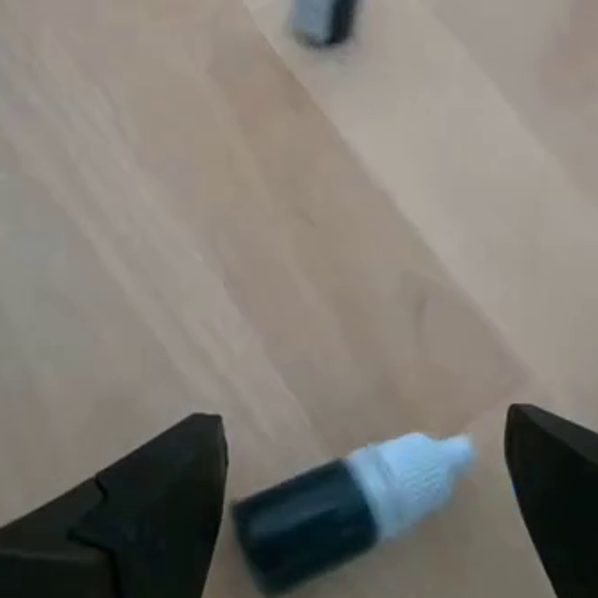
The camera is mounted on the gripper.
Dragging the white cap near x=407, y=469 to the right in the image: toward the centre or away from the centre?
Away from the centre

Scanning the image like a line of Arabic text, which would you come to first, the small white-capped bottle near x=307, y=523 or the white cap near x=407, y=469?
The white cap

